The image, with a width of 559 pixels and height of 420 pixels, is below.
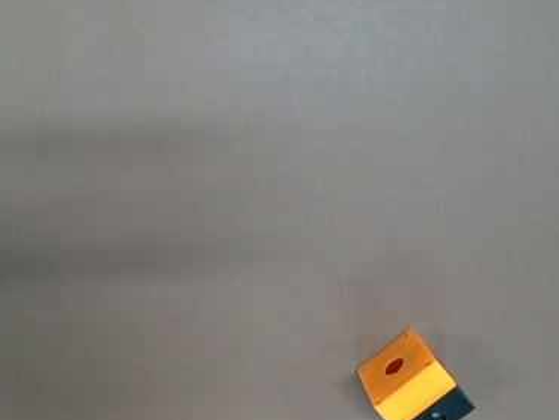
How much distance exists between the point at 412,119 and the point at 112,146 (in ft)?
0.899

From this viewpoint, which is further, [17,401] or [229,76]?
[17,401]

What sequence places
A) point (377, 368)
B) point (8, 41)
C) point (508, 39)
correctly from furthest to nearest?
point (377, 368), point (508, 39), point (8, 41)

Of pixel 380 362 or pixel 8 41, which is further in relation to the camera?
pixel 380 362

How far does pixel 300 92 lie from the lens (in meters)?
0.530

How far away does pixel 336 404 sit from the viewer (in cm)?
60.0

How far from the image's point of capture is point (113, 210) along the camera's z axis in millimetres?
536

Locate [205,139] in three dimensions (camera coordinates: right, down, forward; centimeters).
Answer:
(-6.7, -6.4, 53.1)

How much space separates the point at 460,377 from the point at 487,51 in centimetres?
32.4

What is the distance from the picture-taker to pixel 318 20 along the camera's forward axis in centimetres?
51.8

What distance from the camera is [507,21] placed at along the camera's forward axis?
53.3 cm

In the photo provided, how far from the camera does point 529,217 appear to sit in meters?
0.574

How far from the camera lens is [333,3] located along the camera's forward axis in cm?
51.6

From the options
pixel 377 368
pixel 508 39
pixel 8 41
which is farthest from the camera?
pixel 377 368

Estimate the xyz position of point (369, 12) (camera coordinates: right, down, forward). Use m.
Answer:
(0.078, -0.172, 0.520)

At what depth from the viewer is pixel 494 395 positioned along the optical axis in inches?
24.18

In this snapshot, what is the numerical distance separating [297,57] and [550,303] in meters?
0.354

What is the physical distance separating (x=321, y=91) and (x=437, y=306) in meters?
0.243

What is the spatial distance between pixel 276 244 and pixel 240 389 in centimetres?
15.7

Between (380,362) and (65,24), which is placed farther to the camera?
(380,362)

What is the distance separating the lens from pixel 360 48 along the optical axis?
52.6cm

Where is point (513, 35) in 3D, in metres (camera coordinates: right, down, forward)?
(0.208, -0.156, 0.536)

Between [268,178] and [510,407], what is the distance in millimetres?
359
